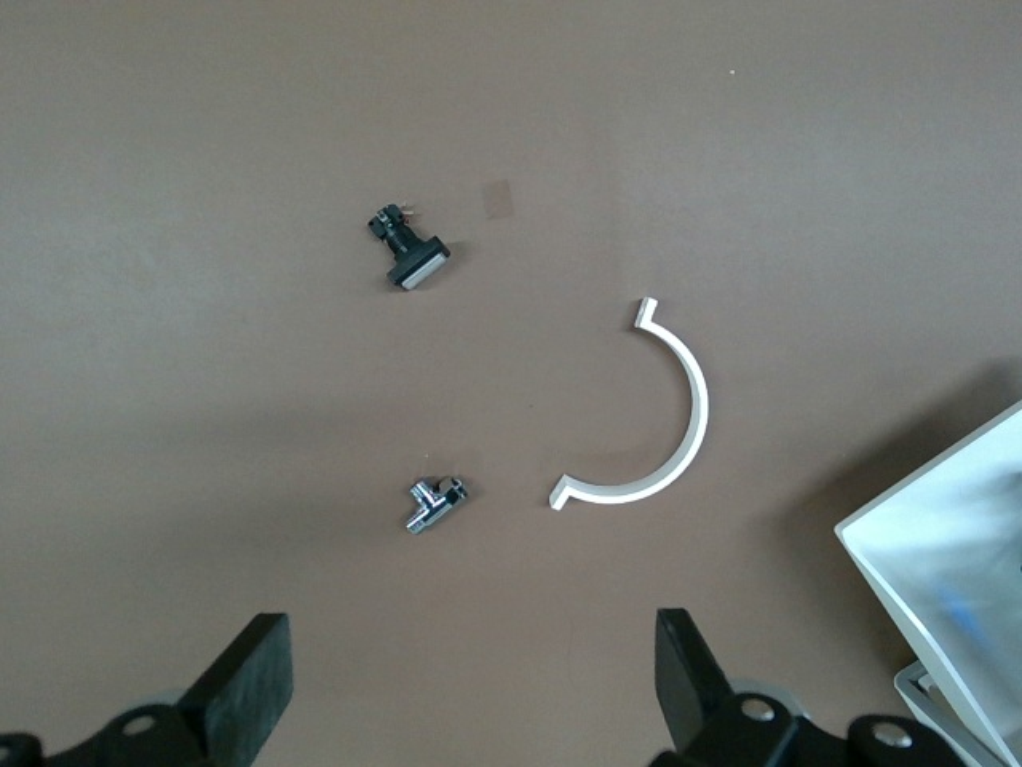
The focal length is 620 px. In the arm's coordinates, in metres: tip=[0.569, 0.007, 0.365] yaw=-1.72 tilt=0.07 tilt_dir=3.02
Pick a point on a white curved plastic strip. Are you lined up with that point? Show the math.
White curved plastic strip: at (569, 488)
Spot straight below the gripper: (503, 397)
Gap right in the picture ~ 0.055 m
Gap up in the picture ~ -0.077 m
Picture right, in the arm's axes = (cos(yaw), sin(yaw)) = (cos(-1.72), sin(-1.72)) = (-0.149, -0.989)
Picture up, in the arm's axes = (-sin(yaw), cos(yaw)) = (0.989, -0.149)
Move = gap right * picture right + gap up * picture up = 0.055 * (-0.149, -0.989) + (-0.077) * (0.989, -0.149) = (-0.084, -0.043) m
Goal = tip + move = (0.569, 0.007) + (-0.084, -0.043) = (0.485, -0.036) m
Distance to move = sqrt((-0.084)**2 + (-0.043)**2) = 0.094 m
Lined up (within 0.02 m)? 0.094 >= 0.02, so no
